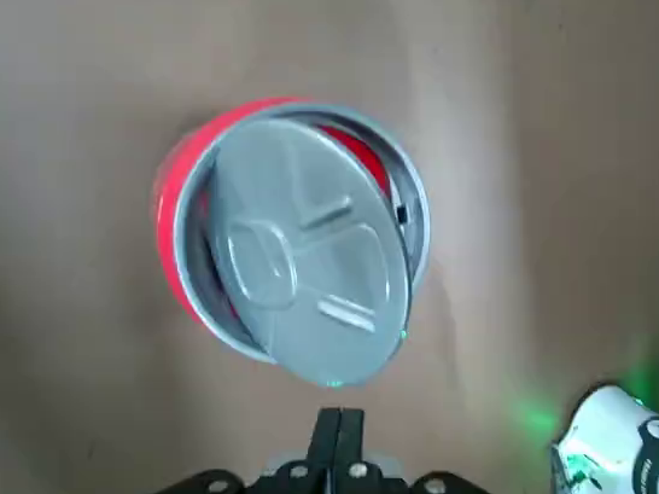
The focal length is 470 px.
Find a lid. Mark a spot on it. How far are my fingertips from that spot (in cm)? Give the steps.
Where the fingertips would meet: at (343, 434), depth ≈ 15.6 cm
Lid: at (308, 242), depth ≈ 25.6 cm
Forward = object depth - fingertip depth = 25.6 - 15.6 = 10.0 cm
Right of the fingertips ≈ -2.4 cm
Down from the fingertips ≈ -7.2 cm
Distance = sqrt(forward^2 + right^2 + down^2) = sqrt(10.0^2 + (-2.4)^2 + (-7.2)^2) = 12.6 cm
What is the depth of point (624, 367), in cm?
78.8
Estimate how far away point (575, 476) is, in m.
0.724
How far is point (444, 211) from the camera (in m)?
0.571
